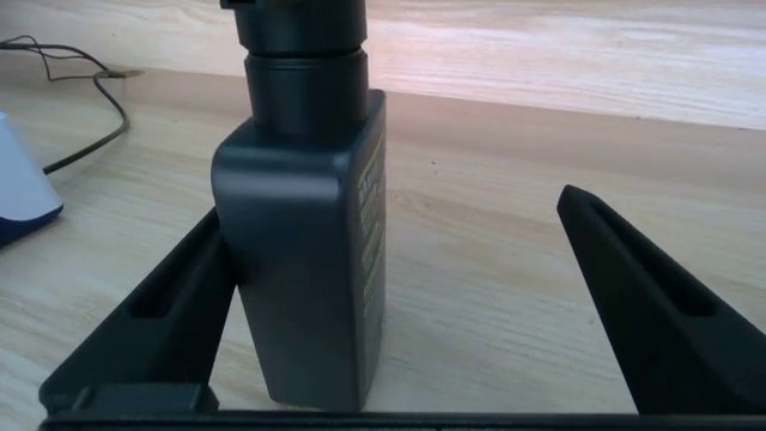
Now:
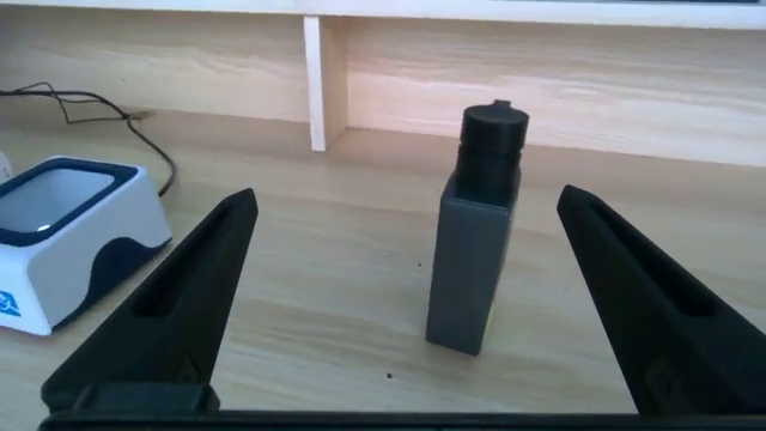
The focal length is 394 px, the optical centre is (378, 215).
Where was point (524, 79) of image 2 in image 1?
[568, 20]
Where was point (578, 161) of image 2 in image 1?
[637, 133]
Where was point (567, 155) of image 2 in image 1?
[623, 125]
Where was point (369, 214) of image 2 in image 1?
hidden
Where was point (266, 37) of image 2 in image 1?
out of view
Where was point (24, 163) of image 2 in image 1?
out of view
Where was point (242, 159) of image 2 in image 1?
[208, 121]
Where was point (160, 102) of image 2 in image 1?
[151, 60]
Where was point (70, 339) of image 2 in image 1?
out of view
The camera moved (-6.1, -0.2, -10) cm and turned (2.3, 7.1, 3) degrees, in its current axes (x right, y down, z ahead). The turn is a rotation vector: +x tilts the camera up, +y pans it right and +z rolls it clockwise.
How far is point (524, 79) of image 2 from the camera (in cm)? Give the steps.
In image 1: (568, 20)
Lens distortion: small
Corrected for the turn = (568, 20) rotated by (-2.3, -7.1, -3) degrees = (499, 40)
Shift in y = 40 - 79 = -39 px
Pixels from centre = 40 - 215 = -175 px
Depth = (focal length * move down - pixels from centre * move ahead) / shift = (394 * (-0.2) - (-175) * (-10)) / (-39) = (-78.8 - 1750) / (-39) = -1828.8 / (-39) = 46.9 cm
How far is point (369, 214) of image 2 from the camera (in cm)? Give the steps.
In image 1: hidden, so can't triangulate
Estimated depth: about 37.2 cm
